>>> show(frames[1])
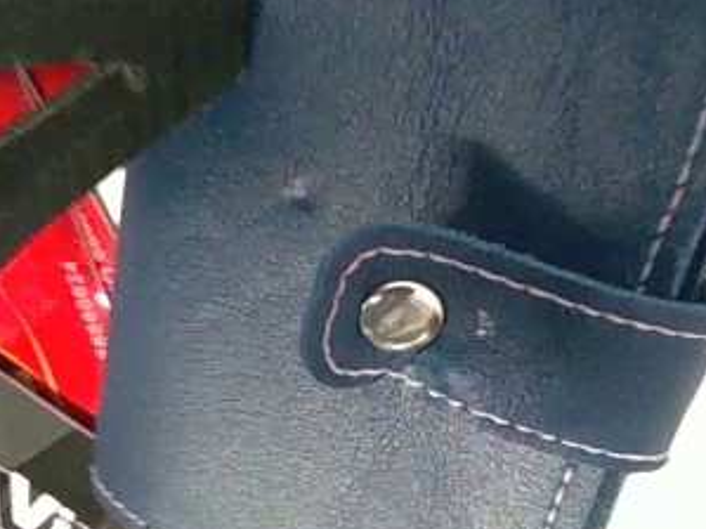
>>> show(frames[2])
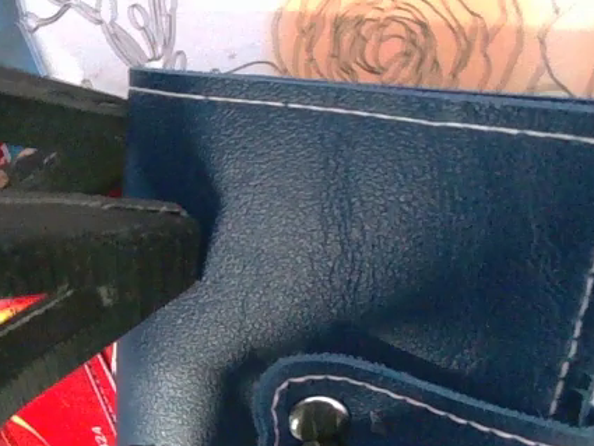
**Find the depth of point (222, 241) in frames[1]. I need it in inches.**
About 5.3 inches

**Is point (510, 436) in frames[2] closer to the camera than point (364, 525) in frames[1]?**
Yes

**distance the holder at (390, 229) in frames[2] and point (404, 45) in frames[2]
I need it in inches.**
About 1.0 inches

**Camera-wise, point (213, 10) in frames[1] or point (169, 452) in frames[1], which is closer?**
Point (213, 10) in frames[1]

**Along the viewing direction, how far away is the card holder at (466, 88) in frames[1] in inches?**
About 4.6 inches

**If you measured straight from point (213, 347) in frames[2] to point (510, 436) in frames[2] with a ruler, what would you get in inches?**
About 1.7 inches

